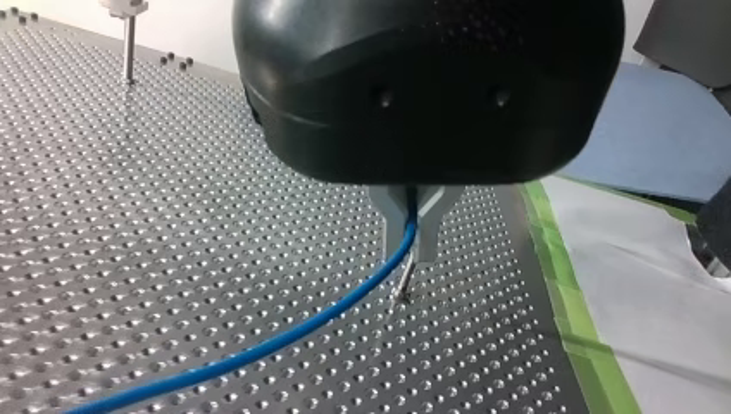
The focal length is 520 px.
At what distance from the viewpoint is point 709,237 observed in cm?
83.7

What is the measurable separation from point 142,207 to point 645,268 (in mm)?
608

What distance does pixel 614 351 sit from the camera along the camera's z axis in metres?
0.49

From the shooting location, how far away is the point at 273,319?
396 millimetres

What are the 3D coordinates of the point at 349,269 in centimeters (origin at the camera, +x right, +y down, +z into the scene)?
(-2.0, 4.3, 47.9)

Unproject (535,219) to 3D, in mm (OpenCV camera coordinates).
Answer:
(214, -4, 686)

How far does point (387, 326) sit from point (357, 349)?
4.2 cm

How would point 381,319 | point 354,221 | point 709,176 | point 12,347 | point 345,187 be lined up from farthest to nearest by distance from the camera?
point 709,176 > point 345,187 > point 354,221 > point 381,319 > point 12,347

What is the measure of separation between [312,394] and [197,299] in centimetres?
11.6

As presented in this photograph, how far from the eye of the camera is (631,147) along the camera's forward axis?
39.27 inches

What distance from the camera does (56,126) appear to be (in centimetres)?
54.9

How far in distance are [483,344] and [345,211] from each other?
0.21 metres

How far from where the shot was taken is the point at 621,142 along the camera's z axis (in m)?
1.01

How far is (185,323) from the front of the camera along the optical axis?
37.2 centimetres

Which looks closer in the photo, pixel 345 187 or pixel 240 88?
pixel 345 187

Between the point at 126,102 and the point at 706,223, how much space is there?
88.4 centimetres

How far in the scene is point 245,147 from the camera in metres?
0.63

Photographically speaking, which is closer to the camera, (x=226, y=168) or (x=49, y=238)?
(x=49, y=238)

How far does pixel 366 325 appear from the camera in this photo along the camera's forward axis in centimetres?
42.0

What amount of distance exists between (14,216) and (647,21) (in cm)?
148.1

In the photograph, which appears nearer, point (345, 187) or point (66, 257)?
point (66, 257)

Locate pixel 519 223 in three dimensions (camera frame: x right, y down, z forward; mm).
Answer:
(188, 0, 663)

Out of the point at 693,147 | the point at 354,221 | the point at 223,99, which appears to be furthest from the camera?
the point at 693,147
